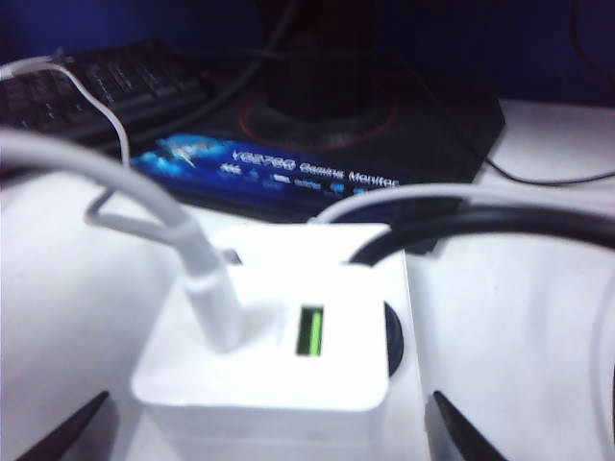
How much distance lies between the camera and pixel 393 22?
0.352 m

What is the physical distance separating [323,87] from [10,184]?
0.230 meters

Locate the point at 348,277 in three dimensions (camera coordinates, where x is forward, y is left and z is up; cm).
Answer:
(8.9, -0.7, -1.0)

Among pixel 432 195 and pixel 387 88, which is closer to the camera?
pixel 432 195

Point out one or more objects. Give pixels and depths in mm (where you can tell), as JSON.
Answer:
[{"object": "charger", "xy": [274, 351], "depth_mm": 77}, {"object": "thin white cable", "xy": [208, 278]}, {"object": "green-lit port", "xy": [309, 330], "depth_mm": 79}]

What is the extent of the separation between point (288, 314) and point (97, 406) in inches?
1.68

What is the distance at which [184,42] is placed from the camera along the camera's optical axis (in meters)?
0.442

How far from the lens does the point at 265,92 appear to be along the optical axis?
32.8cm

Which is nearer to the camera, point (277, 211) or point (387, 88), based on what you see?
point (277, 211)

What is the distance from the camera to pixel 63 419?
17.2cm

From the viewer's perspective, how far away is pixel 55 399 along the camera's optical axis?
17.9 cm

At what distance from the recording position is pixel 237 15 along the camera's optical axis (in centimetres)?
40.2

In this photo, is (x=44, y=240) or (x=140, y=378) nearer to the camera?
(x=140, y=378)

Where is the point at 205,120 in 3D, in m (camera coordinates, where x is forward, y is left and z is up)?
(0.295, 0.073, 0.073)

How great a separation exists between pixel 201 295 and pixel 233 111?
0.288 meters

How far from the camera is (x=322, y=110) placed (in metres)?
0.310

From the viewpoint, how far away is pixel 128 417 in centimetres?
17.1

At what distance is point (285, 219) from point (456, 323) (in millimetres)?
106
